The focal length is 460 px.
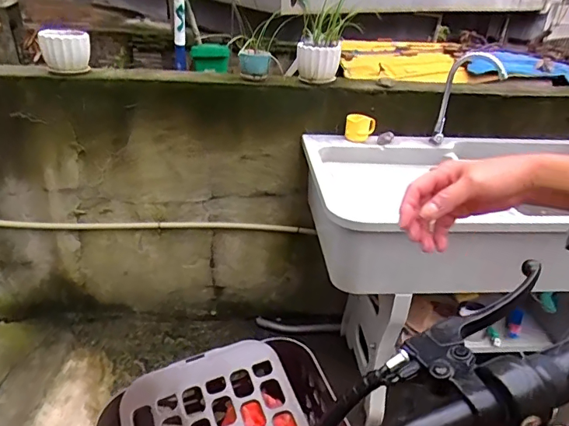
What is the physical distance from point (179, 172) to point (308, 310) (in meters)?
0.88

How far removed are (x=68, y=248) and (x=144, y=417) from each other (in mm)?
1229

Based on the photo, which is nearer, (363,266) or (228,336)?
(363,266)

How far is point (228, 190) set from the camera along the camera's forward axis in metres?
1.73

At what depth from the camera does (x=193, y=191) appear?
170.9 centimetres

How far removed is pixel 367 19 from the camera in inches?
81.48

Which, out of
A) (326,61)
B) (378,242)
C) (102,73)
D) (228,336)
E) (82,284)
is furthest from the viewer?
(228,336)

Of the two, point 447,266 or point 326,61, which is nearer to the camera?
point 447,266

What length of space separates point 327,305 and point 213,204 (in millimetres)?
736

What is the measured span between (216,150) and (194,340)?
30.43 inches

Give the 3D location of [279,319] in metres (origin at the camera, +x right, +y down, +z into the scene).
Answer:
(-0.022, 0.468, 2.031)

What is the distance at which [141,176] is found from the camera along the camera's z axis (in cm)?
163.3

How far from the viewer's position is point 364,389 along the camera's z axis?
33.0 centimetres

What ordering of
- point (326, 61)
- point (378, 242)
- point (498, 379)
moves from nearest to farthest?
point (498, 379) → point (378, 242) → point (326, 61)

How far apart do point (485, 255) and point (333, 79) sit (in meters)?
0.83

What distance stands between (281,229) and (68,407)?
0.96 meters

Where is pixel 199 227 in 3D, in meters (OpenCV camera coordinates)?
(-0.330, 0.056, 1.783)

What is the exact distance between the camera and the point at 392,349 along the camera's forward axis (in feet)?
4.53

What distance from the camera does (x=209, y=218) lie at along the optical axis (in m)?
1.76

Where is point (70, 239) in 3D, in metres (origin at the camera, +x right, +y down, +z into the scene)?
(-0.801, 0.097, 1.721)

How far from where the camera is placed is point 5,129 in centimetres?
148.3

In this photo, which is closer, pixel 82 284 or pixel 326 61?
pixel 326 61

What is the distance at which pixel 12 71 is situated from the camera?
148.9cm
